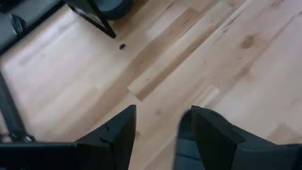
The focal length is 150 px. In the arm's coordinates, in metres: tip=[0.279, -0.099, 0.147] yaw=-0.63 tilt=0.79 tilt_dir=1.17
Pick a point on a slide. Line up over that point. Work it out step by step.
Slide: pixel (186, 144)
Going straight down, the gripper lands at: (179, 136)
Gap right in the image: about 0.009 m
Gap up in the image: about -0.014 m
Image right, in the arm's axes = (cos(yaw), sin(yaw)) = (cos(-0.63), sin(-0.63)) = (0.808, -0.589)
Image up, in the arm's axes = (-sin(yaw), cos(yaw)) = (0.589, 0.808)
Move = gap right * image right + gap up * image up = 0.009 * (0.808, -0.589) + (-0.014) * (0.589, 0.808) = (-0.001, -0.017) m
Goal = tip + move = (0.279, -0.099) + (-0.001, -0.017) = (0.278, -0.116) m
Distance to move = sqrt((-0.001)^2 + (-0.017)^2) = 0.017 m
Lined up already (within 0.02 m)? 0.017 < 0.02, so yes
